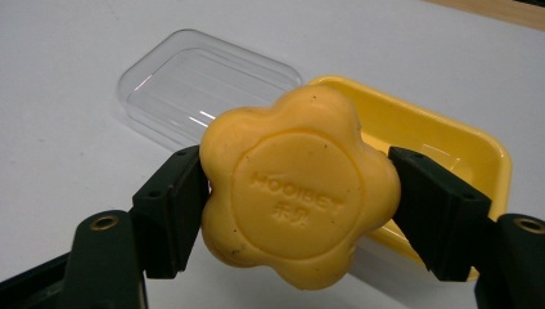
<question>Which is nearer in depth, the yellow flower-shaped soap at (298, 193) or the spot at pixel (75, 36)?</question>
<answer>Should be the yellow flower-shaped soap at (298, 193).</answer>
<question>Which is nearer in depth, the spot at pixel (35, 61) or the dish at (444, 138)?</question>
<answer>Should be the dish at (444, 138).</answer>
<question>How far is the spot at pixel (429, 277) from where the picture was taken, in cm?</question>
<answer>15.9 centimetres from the camera.</answer>
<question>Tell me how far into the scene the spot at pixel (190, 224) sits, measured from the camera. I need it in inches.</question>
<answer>Around 3.0 inches.</answer>
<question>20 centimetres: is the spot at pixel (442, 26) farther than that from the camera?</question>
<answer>Yes</answer>
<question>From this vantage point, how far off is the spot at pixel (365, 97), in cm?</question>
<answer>18.6 centimetres or so.</answer>
